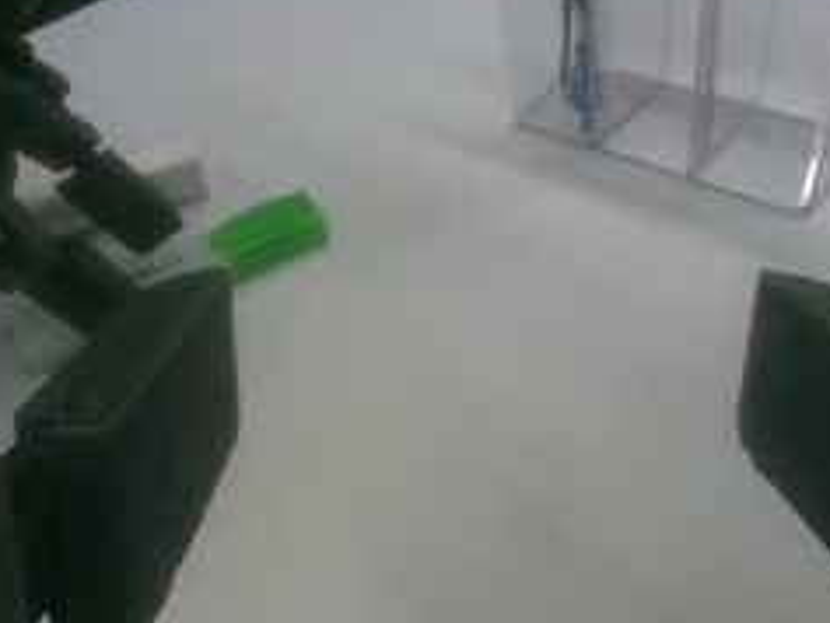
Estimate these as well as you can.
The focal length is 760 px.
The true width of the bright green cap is 2.2 centimeters.
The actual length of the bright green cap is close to 3.8 centimeters.
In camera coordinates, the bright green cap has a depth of 28.1 centimeters.
